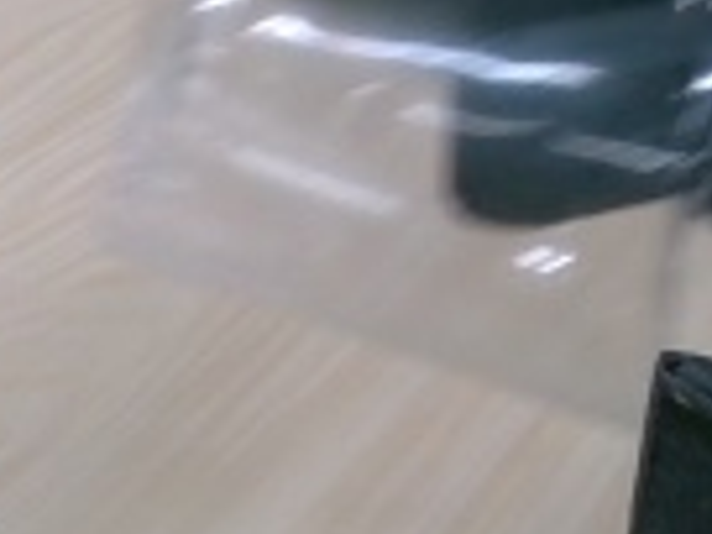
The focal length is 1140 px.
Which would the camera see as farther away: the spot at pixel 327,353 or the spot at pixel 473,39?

The spot at pixel 327,353

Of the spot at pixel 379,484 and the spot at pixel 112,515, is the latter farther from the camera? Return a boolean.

False

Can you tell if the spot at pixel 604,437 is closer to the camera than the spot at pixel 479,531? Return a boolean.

False

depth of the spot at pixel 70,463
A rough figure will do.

270 mm

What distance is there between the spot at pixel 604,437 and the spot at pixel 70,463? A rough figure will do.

169 mm

